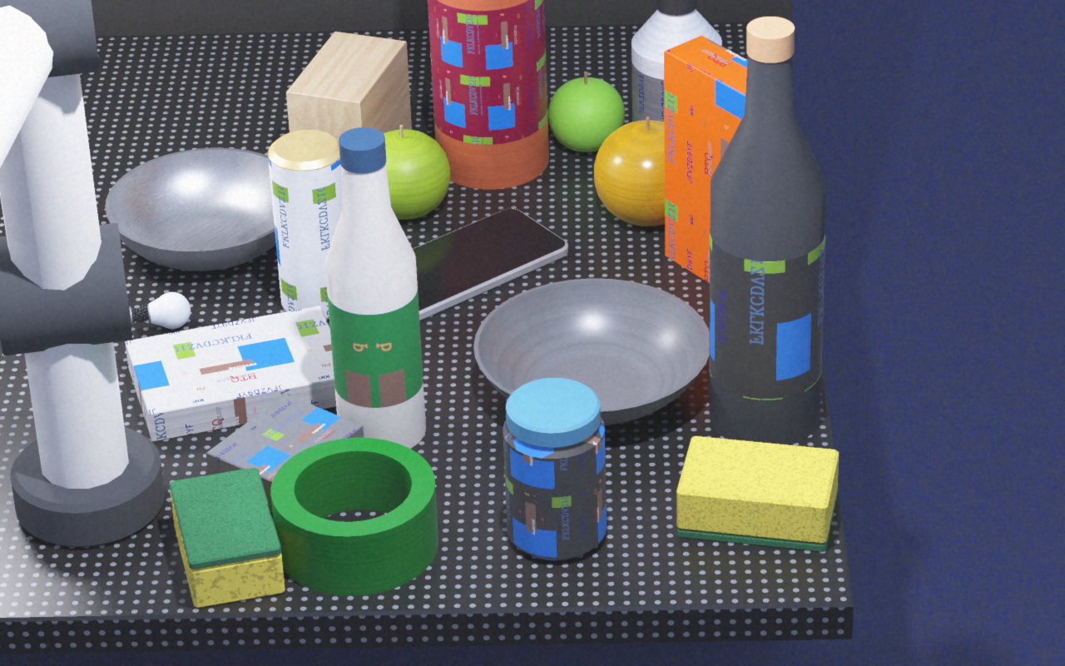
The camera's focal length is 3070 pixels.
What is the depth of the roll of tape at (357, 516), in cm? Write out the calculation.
True size ≈ 10.3 cm
Edges: (274, 521), (436, 512)
Apparent size = sqrt((436 - 274)^2 + (521 - 512)^2) = 162 px
Depth = focal length * true size / apparent size = 3070 * 10.3 / 162 = 195.2 cm
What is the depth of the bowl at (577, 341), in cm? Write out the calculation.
True size ≈ 15.6 cm
Edges: (487, 317), (697, 374)
Apparent size = sqrt((697 - 487)^2 + (374 - 317)^2) = 218 px
Depth = focal length * true size / apparent size = 3070 * 15.6 / 218 = 219.7 cm
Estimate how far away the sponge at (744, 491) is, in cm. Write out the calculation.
True size ≈ 10.1 cm
Edges: (678, 485), (836, 501)
Apparent size = sqrt((836 - 678)^2 + (501 - 485)^2) = 159 px
Depth = focal length * true size / apparent size = 3070 * 10.1 / 159 = 195.0 cm
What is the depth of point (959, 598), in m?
3.005
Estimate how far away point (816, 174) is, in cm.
198.6
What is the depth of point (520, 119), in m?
2.338
